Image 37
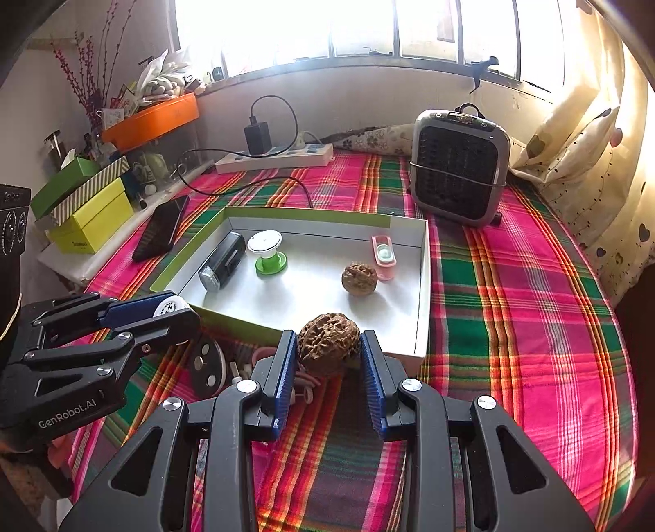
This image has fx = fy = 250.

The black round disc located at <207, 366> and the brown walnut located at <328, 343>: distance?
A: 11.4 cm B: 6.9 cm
A
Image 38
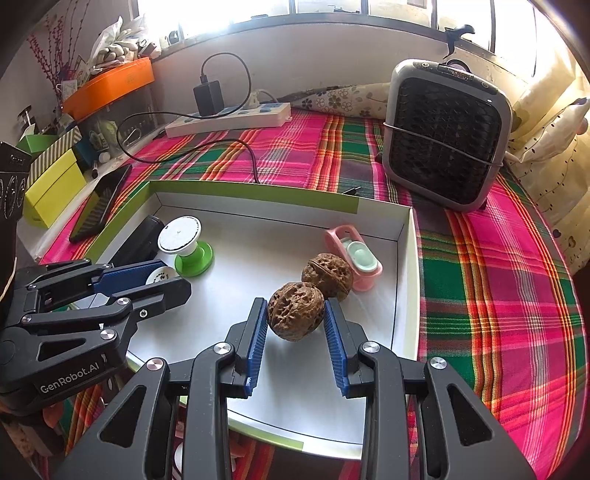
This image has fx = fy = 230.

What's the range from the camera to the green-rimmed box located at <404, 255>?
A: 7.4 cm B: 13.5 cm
B
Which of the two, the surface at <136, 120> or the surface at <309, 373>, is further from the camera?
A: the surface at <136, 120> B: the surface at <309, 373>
A
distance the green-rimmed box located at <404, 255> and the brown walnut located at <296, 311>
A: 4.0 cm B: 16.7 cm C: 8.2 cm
C
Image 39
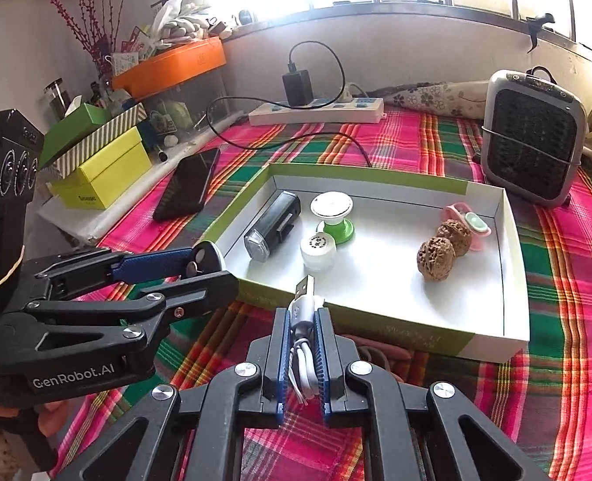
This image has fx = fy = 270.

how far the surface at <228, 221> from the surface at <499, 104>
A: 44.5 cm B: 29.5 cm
B
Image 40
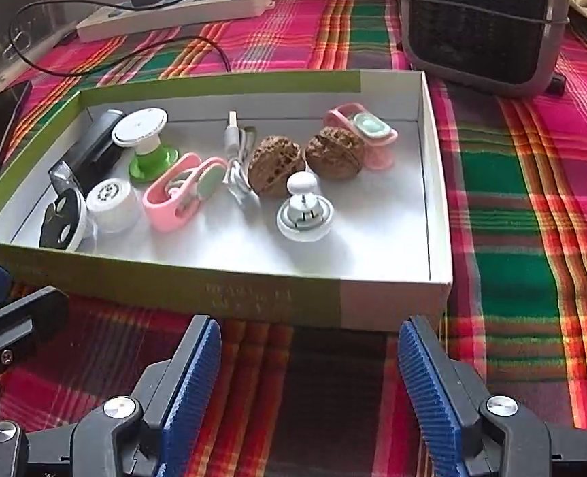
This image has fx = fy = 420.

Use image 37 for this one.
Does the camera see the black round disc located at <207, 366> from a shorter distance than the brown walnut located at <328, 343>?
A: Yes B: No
B
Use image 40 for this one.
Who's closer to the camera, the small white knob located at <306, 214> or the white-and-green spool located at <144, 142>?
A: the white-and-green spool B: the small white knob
B
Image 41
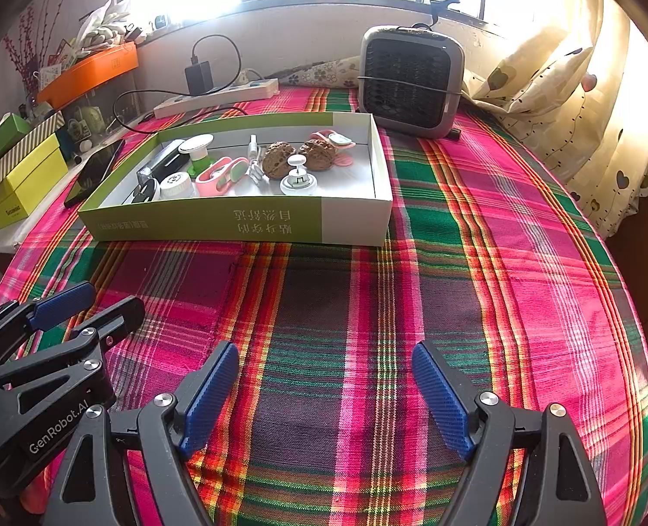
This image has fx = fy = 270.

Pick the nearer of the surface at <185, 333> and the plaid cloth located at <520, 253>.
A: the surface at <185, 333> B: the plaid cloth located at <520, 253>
A
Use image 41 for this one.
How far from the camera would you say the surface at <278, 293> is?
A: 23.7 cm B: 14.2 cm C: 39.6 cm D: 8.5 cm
B
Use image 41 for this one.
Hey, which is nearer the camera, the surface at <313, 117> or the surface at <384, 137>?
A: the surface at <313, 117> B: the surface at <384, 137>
A
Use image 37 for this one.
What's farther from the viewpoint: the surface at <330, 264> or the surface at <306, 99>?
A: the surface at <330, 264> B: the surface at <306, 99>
B
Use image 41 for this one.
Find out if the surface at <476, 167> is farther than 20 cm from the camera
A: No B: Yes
B
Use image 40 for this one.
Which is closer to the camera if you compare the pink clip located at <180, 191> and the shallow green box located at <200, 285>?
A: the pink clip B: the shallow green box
B
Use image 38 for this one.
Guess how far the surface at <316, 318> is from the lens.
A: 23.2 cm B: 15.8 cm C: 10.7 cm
C
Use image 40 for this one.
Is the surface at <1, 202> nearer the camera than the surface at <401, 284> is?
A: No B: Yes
A
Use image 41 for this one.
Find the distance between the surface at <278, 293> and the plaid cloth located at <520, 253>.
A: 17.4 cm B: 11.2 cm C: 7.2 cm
A
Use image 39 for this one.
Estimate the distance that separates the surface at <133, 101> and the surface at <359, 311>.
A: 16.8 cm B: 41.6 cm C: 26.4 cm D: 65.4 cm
D
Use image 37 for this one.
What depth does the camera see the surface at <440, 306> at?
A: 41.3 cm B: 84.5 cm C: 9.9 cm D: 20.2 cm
D
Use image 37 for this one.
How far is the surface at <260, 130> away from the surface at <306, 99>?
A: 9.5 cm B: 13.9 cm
B
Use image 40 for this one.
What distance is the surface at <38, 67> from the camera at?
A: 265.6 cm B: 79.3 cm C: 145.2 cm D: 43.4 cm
D
